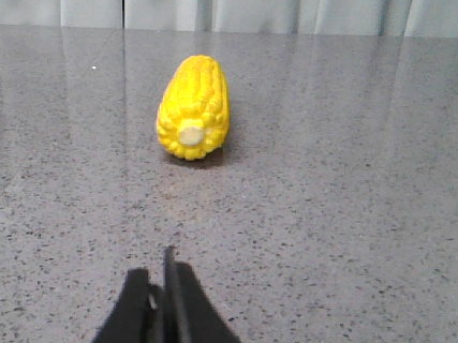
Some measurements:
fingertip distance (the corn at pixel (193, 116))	238 millimeters
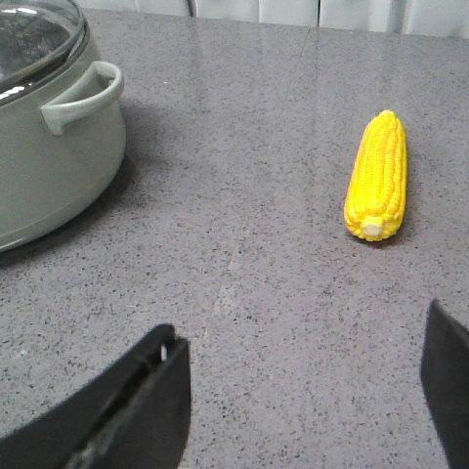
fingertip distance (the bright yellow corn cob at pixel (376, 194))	290 millimeters
